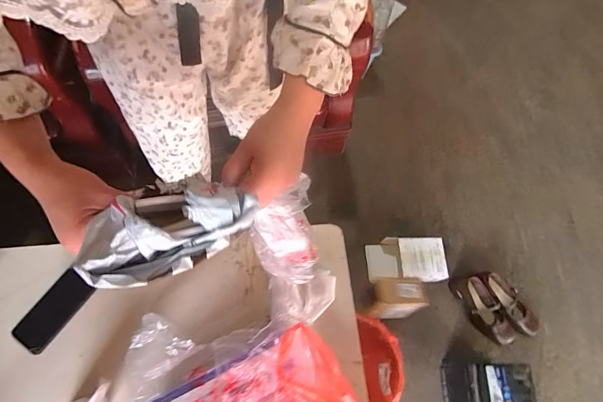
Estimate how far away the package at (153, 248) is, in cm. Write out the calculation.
Endpoints: (78, 252), (255, 216)
Actual size ≈ 14.4 cm
Apparent size = √((255 − 78)² + (252 − 216)²) = 181 px
Focal length ≈ 340 px
Distance from the camera = focal length × actual size ÷ apparent size = 340 × 14.4 ÷ 181 = 27.0 cm
